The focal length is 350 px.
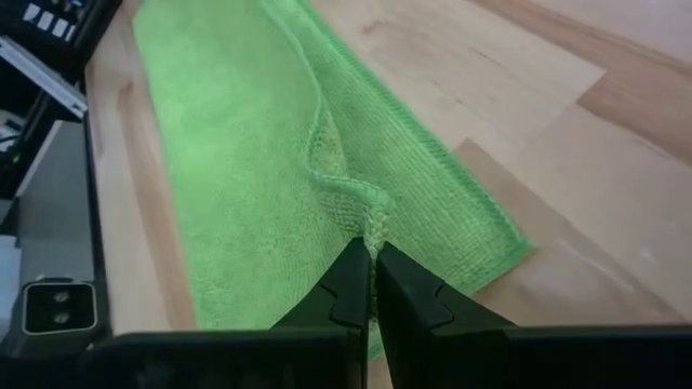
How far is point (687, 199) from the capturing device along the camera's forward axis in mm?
96

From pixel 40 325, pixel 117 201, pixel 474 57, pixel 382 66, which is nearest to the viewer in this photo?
pixel 474 57

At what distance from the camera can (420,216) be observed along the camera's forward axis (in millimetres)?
140

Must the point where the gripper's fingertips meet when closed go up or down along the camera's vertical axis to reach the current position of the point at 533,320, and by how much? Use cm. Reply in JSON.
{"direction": "down", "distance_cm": 2.1}

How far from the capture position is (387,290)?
3.37 inches

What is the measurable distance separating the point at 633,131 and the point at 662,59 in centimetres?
2.4

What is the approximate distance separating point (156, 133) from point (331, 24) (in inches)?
7.79

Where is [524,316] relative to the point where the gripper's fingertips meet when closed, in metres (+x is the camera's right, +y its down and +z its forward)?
(0.048, 0.020, 0.003)

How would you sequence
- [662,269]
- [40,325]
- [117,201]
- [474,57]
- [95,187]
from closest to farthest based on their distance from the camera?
[662,269]
[474,57]
[40,325]
[117,201]
[95,187]

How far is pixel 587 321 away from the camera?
102 mm

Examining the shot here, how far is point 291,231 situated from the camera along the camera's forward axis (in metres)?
0.178

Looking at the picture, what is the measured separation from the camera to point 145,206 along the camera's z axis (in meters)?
0.291

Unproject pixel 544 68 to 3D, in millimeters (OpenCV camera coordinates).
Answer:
(74, -46, 128)

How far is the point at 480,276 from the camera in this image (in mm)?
122

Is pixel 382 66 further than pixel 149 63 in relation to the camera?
No

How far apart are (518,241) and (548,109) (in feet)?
0.158

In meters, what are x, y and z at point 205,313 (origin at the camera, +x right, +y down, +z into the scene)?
(-0.080, 0.069, 0.204)

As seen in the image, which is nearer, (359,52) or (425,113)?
(425,113)

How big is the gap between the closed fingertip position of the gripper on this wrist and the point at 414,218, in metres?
0.037

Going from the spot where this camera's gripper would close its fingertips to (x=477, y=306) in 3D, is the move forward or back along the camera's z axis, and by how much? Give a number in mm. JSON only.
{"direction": "back", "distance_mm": 43}

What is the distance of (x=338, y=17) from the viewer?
0.204m

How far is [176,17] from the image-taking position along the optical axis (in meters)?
0.339

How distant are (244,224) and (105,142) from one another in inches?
11.39

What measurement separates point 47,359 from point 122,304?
0.055m

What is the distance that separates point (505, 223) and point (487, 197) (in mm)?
12

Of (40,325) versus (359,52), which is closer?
(359,52)

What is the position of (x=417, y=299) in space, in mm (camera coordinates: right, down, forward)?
(14, 20, 69)
